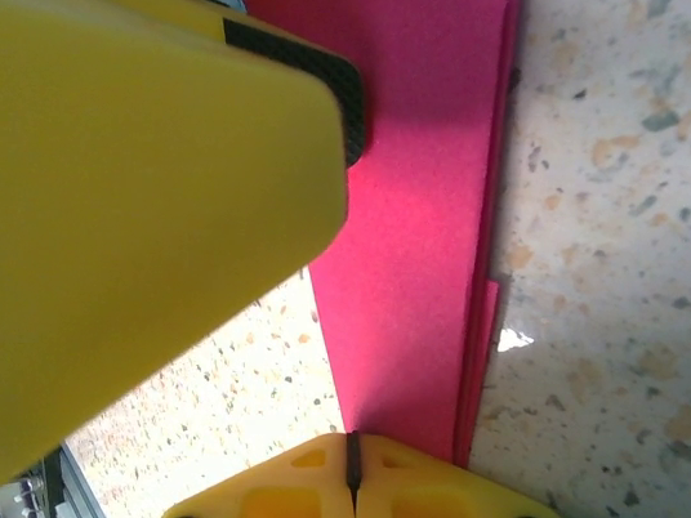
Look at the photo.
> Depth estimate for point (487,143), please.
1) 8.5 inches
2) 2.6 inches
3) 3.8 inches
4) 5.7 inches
2)
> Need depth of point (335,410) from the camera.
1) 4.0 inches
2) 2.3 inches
1)
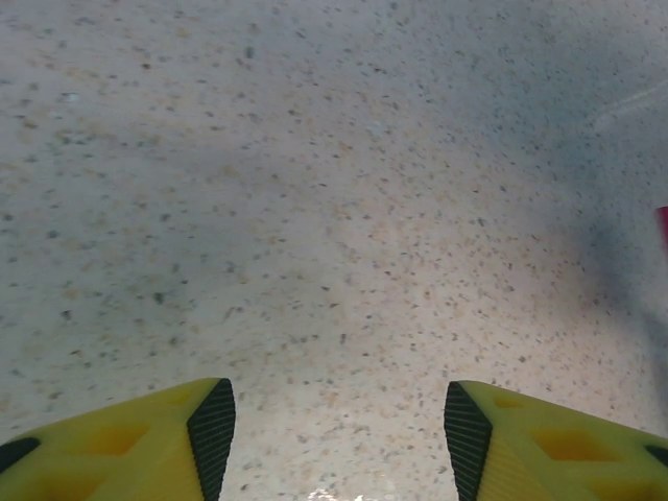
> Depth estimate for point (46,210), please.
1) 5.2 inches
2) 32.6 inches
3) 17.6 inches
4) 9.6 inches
1)
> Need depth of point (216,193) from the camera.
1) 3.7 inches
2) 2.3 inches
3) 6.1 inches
3)
